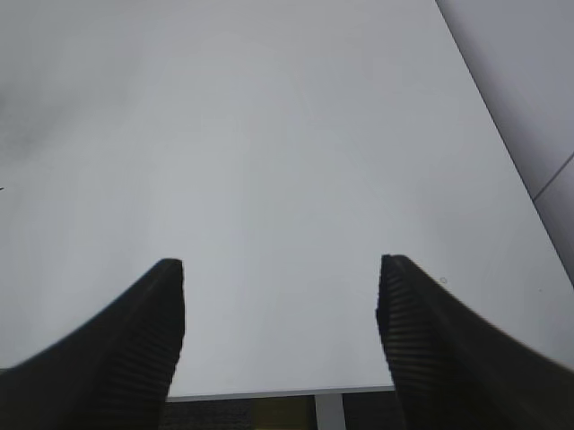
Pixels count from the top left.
Q: distance between the point at (557, 112) and the point at (317, 86)? Give it in mm. Reply in plain English.
Roughly 259 millimetres.
Estimate the distance between the camera and the point at (107, 379). Give it in mm. Reply in plain English.
71 millimetres or so.
The point at (107, 379) to the point at (506, 260), how far? Give it in mm. Reply in plain English.
That's roughly 409 millimetres.
Identify whichever of the point at (199, 282) and the point at (140, 123) lies farther from the camera. Reply in plain English.
I'd go with the point at (140, 123).
Next: the point at (506, 260) or the point at (482, 408), which is closer to the camera? Reply in plain English.
The point at (482, 408), I think.
How far from the camera would you say the point at (317, 86) is? Give it in mm. Reply in plain English.
Maybe 531 millimetres.
